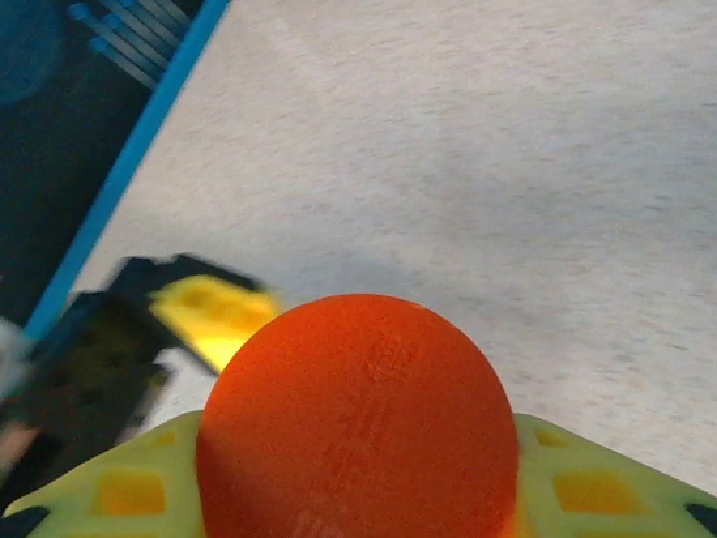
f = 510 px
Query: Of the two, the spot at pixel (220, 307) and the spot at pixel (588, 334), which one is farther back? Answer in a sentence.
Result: The spot at pixel (588, 334) sits farther back.
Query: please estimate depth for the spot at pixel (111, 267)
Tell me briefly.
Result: Maybe 61.9cm.
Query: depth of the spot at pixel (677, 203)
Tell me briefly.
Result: Depth: 31.4cm.
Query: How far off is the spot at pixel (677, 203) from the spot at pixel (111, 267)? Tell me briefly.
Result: About 58.6cm, straight-line.
